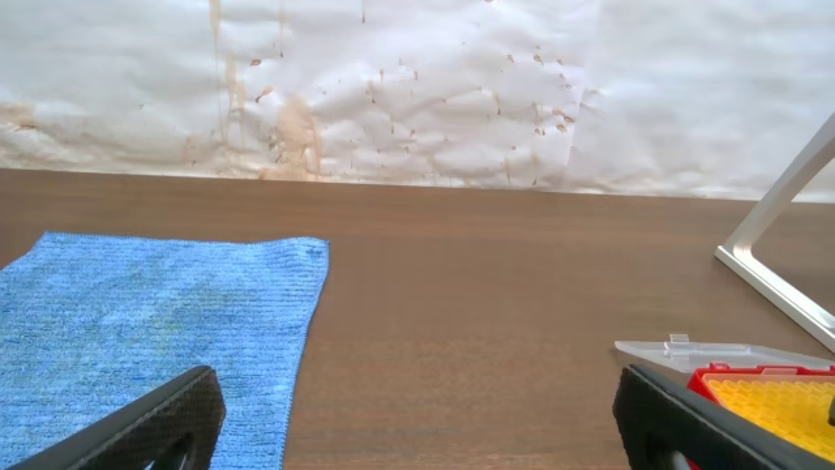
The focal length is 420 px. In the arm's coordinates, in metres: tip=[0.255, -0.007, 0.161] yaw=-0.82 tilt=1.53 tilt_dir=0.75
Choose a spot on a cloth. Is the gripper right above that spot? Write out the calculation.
Cloth: pixel (144, 325)
Where the gripper would land: below the picture
Offset right in the picture ≈ -0.216 m
Offset up in the picture ≈ 0.183 m
Picture right, in the arm's axes = (cos(yaw), sin(yaw)) = (cos(-0.82), sin(-0.82)) = (0.682, -0.731)
Picture up, in the arm's axes = (-sin(yaw), cos(yaw)) = (0.731, 0.682)
Move = offset right × picture right + offset up × picture up = -0.216 × (0.682, -0.731) + 0.183 × (0.731, 0.682) = (-0.014, 0.283) m
Target = tip + move = (0.255, -0.007) + (-0.014, 0.283) = (0.241, 0.276) m
Length of the move = √((-0.014)² + 0.283²) = 0.283 m
Lined up (within 0.02 m)? 0.283 ≥ 0.02, so no
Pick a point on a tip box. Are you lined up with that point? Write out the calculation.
Tip box: pixel (773, 400)
Where the gripper would land: below the picture
Offset right in the picture ≈ 0.217 m
Offset up in the picture ≈ 0.116 m
Picture right, in the arm's axes = (cos(yaw), sin(yaw)) = (cos(-0.82), sin(-0.82)) = (0.682, -0.731)
Picture up, in the arm's axes = (-sin(yaw), cos(yaw)) = (0.731, 0.682)
Move = offset right × picture right + offset up × picture up = 0.217 × (0.682, -0.731) + 0.116 × (0.731, 0.682) = (0.233, -0.080) m
Target = tip + move = (0.255, -0.007) + (0.233, -0.080) = (0.488, -0.087) m
Length of the move = √(0.233² + (-0.080)²) = 0.246 m
Lined up (within 0.02 m)? 0.246 ≥ 0.02, so no
